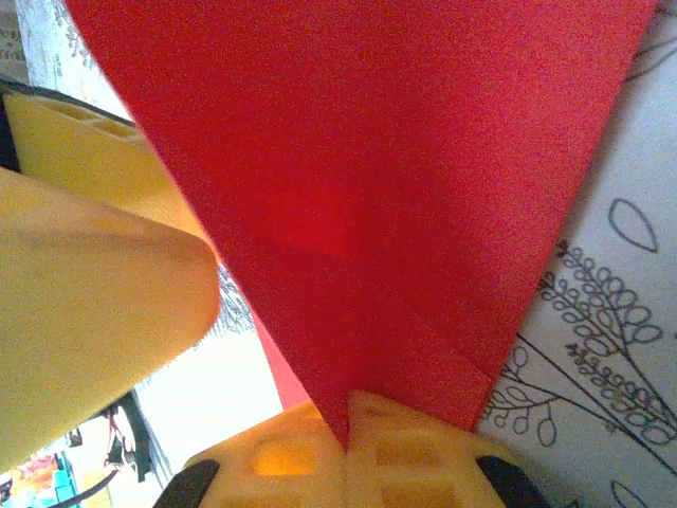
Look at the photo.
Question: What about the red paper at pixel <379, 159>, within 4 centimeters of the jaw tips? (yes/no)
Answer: No.

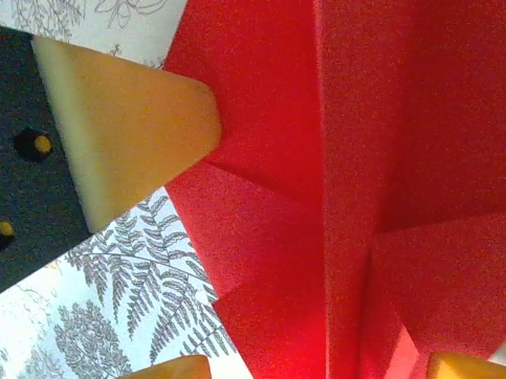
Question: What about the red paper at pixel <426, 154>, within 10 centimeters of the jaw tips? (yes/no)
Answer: Yes.

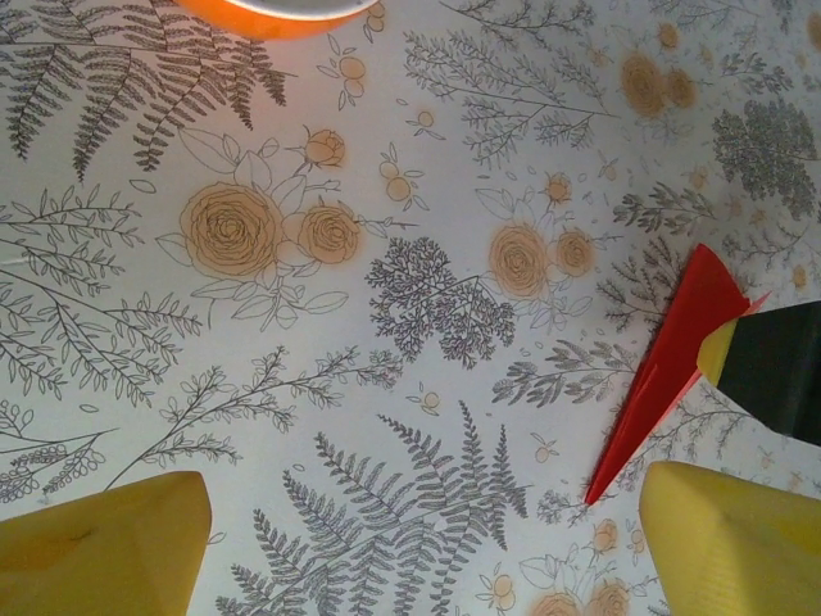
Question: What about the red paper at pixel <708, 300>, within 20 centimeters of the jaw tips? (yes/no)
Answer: No.

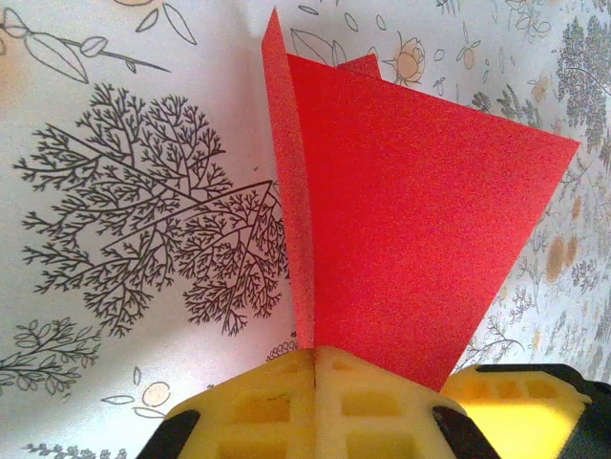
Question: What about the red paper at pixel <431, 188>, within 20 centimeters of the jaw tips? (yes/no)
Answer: Yes.

